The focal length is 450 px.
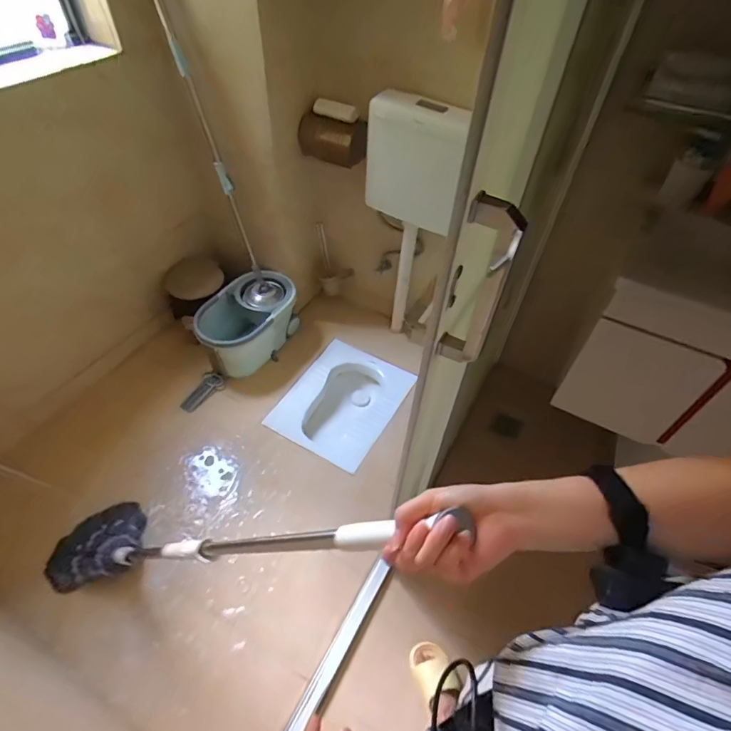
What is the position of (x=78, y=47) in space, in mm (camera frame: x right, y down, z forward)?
(-794, -880, 1233)

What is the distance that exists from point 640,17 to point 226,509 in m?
1.498

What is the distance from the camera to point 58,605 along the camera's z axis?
1181 millimetres

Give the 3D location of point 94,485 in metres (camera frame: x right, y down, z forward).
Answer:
(-0.961, 0.426, 1.580)

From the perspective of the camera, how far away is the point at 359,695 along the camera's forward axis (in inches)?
43.82

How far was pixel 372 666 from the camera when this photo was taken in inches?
45.32

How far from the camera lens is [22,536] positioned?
1.423 m

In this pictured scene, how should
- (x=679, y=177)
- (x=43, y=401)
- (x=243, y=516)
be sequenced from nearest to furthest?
(x=679, y=177) → (x=243, y=516) → (x=43, y=401)

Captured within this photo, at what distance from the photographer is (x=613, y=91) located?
893 millimetres

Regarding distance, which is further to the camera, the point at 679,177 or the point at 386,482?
the point at 386,482

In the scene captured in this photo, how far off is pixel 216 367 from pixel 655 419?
4.799 feet

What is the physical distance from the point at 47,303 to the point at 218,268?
1.954 feet

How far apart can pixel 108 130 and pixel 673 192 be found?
5.208 feet

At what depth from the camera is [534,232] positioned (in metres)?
1.214

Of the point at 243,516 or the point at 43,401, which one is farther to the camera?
the point at 43,401

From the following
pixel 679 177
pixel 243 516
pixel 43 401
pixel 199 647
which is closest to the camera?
pixel 679 177

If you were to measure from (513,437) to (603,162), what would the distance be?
1048 mm

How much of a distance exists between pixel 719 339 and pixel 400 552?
0.881 meters

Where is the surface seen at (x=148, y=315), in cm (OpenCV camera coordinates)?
(-84.6, -19.3, 173.7)

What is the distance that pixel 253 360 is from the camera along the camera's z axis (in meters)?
1.798

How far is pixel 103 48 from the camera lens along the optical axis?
127.5cm

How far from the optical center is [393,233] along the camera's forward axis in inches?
64.80

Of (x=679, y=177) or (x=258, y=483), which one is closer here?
(x=679, y=177)
